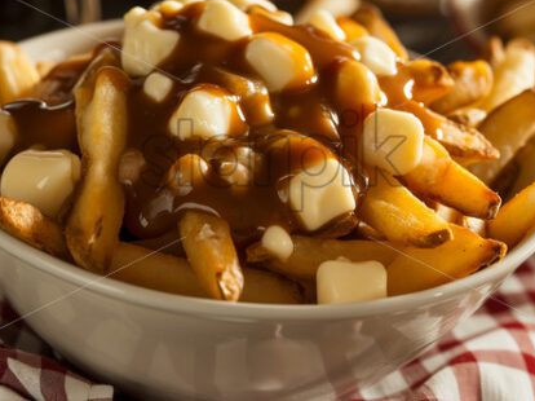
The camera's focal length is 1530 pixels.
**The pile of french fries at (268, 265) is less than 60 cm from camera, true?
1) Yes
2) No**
1) Yes

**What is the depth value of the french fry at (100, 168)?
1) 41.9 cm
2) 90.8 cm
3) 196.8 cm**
1) 41.9 cm

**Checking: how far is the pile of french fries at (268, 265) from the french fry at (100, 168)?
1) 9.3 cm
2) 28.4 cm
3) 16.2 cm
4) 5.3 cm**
4) 5.3 cm

